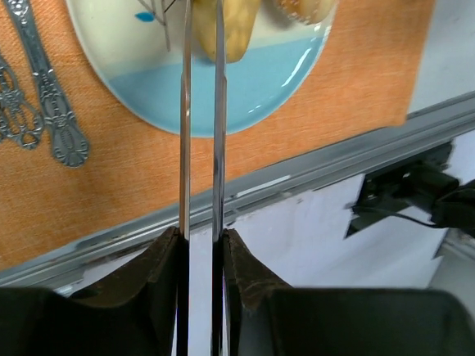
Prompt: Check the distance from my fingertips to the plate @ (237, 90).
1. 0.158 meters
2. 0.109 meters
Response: 1

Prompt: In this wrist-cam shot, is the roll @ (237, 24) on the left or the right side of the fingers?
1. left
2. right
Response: 2

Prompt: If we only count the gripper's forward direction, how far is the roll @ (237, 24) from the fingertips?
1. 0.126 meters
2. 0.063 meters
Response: 1

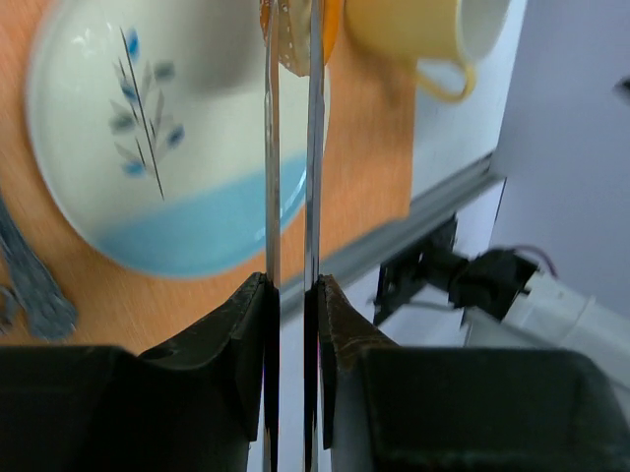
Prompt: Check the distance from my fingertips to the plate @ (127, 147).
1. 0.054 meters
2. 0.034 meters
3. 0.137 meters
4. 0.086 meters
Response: 3

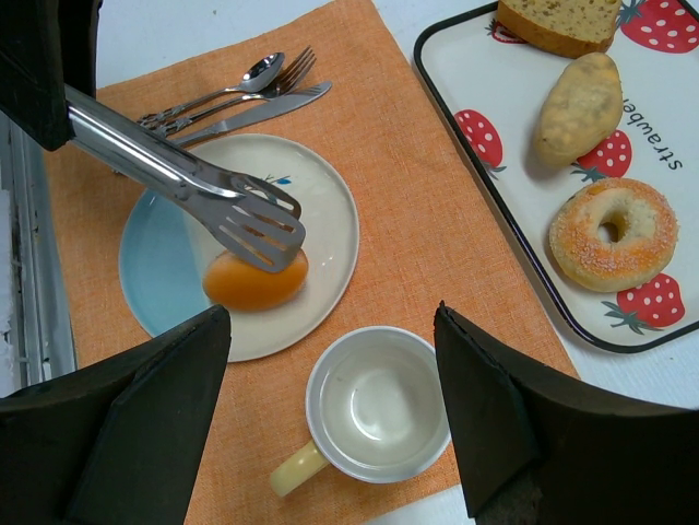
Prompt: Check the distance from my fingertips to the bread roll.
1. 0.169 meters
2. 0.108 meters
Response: 1

